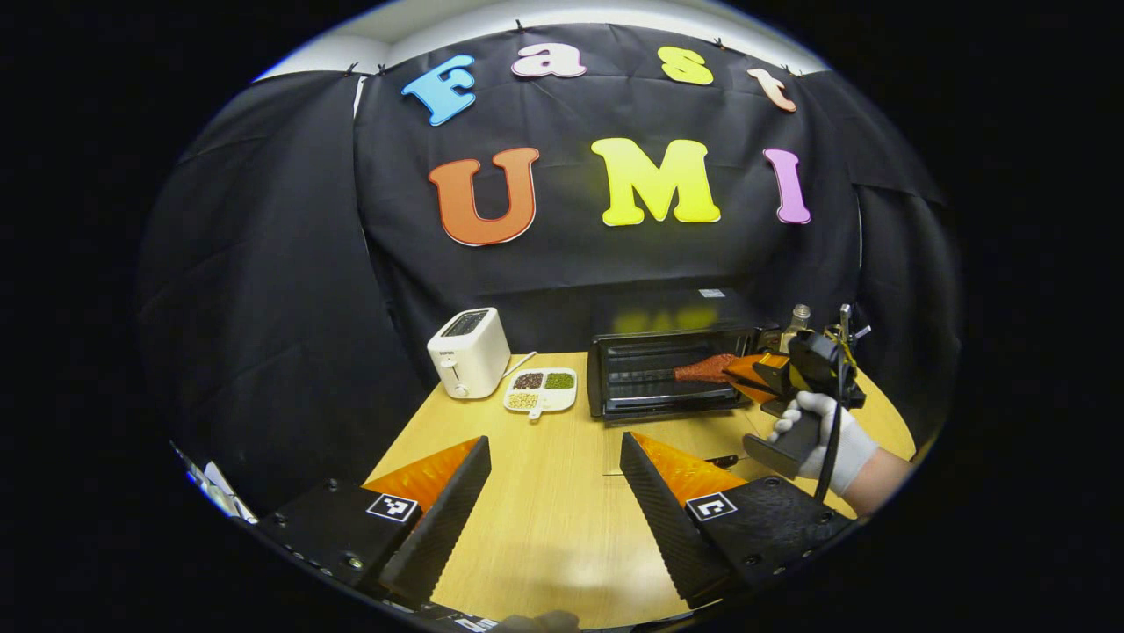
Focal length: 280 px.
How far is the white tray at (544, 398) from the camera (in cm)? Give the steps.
Physical span: about 15.1 cm
Edge pixels: (504, 396), (576, 391)
Span in pixels = sqrt((576 - 504)^2 + (396 - 391)^2) = 72 px
Distance = focal length * physical span / span in pixels = 280 * 15.1 / 72 = 58.7 cm
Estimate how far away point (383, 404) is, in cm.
65.6
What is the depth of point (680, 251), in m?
0.680
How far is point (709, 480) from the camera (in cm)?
8.5
